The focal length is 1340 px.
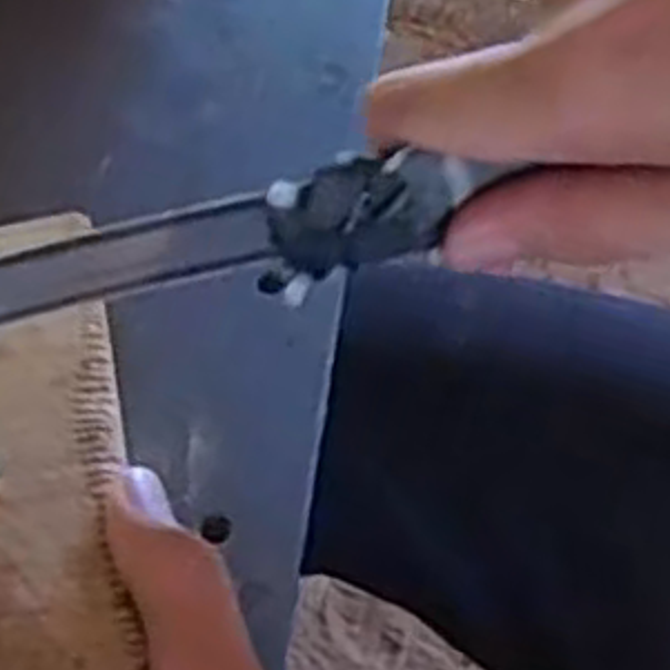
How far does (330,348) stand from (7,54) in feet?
0.472

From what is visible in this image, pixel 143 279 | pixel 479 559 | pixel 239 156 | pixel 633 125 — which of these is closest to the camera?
pixel 633 125

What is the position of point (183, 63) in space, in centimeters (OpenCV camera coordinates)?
(-4.4, -7.9, 38.7)

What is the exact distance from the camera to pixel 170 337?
324mm

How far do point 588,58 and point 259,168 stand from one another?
0.141 m

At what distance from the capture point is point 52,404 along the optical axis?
0.284 meters

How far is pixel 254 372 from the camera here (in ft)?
1.064

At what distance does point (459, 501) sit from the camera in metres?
0.495

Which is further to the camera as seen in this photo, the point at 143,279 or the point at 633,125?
the point at 143,279

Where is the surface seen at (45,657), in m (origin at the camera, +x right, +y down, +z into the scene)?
(-0.054, 0.060, 0.252)

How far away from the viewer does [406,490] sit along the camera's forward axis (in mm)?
505

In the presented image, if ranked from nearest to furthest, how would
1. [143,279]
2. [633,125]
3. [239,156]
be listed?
[633,125] < [143,279] < [239,156]

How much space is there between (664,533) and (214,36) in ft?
0.749

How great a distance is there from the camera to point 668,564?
18.51 inches

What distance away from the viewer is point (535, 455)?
0.492 meters

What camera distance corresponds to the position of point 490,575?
0.493 meters

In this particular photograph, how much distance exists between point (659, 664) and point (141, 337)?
0.758 ft

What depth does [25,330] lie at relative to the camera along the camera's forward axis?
0.961 ft

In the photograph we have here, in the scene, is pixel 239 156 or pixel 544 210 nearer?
pixel 544 210

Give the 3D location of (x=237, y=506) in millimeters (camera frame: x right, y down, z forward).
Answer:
(-22, 38, 304)

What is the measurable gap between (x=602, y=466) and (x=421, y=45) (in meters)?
1.071

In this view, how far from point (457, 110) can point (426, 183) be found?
18 mm
